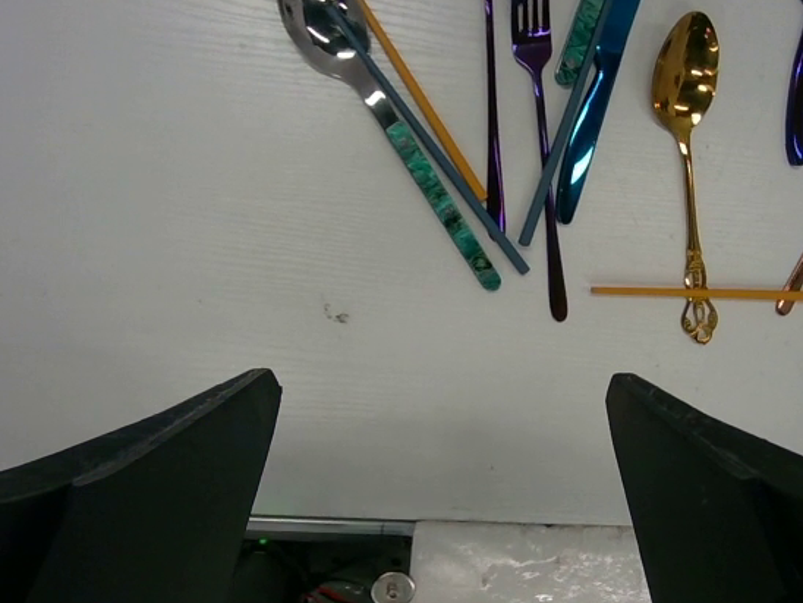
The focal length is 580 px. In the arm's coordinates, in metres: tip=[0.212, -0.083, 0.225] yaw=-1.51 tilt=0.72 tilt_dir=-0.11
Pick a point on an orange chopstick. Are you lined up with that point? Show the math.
Orange chopstick: at (447, 143)
Going straight down, the gripper lands at: (404, 285)
Offset right in the picture ≈ 0.025 m
Offset up in the picture ≈ 0.086 m
Picture right, in the arm's axes = (cos(yaw), sin(yaw)) = (cos(-1.51), sin(-1.51)) = (0.061, -0.998)
Picture up, in the arm's axes = (-sin(yaw), cos(yaw)) = (0.998, 0.061)
Move = offset right × picture right + offset up × picture up = 0.025 × (0.061, -0.998) + 0.086 × (0.998, 0.061) = (0.087, -0.020) m
Target = tip + move = (0.212, -0.083) + (0.087, -0.020) = (0.299, -0.103) m
Distance to move = √(0.087² + (-0.020)²) = 0.089 m
Lined up (within 0.02 m)? 0.089 ≥ 0.02, so no
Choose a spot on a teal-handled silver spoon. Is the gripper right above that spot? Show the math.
Teal-handled silver spoon: at (304, 3)
Going straight down, the gripper lands at: (404, 285)
Offset right in the picture ≈ -0.052 m
Offset up in the picture ≈ 0.151 m
Picture right, in the arm's axes = (cos(yaw), sin(yaw)) = (cos(-1.51), sin(-1.51)) = (0.061, -0.998)
Picture up, in the arm's axes = (-sin(yaw), cos(yaw)) = (0.998, 0.061)
Move = offset right × picture right + offset up × picture up = -0.052 × (0.061, -0.998) + 0.151 × (0.998, 0.061) = (0.148, 0.061) m
Target = tip + move = (0.212, -0.083) + (0.148, 0.061) = (0.360, -0.022) m
Distance to move = √(0.148² + 0.061²) = 0.160 m
Lined up (within 0.02 m)? 0.160 ≥ 0.02, so no
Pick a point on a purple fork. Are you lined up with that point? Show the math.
Purple fork: at (532, 44)
Going straight down, the gripper lands at: (404, 285)
Offset right in the picture ≈ 0.075 m
Offset up in the picture ≈ 0.142 m
Picture right, in the arm's axes = (cos(yaw), sin(yaw)) = (cos(-1.51), sin(-1.51)) = (0.061, -0.998)
Picture up, in the arm's axes = (-sin(yaw), cos(yaw)) = (0.998, 0.061)
Move = offset right × picture right + offset up × picture up = 0.075 × (0.061, -0.998) + 0.142 × (0.998, 0.061) = (0.146, -0.066) m
Target = tip + move = (0.212, -0.083) + (0.146, -0.066) = (0.358, -0.149) m
Distance to move = √(0.146² + (-0.066)²) = 0.160 m
Lined up (within 0.02 m)? 0.160 ≥ 0.02, so no
